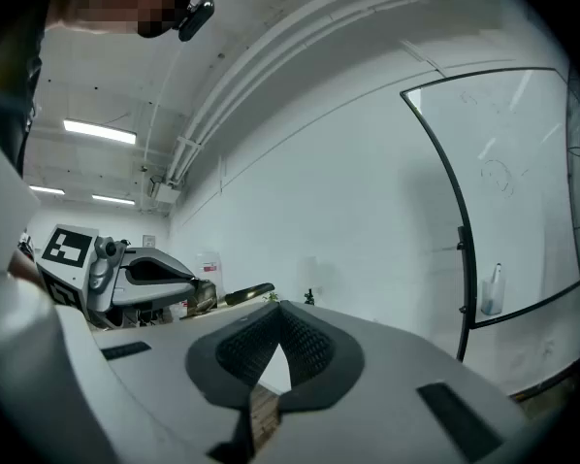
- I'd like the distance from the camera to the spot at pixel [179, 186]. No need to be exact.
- 3.1 metres
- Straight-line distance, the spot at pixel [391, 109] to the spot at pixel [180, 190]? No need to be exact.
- 4.3 metres
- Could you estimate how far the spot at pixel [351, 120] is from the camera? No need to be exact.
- 0.9 metres
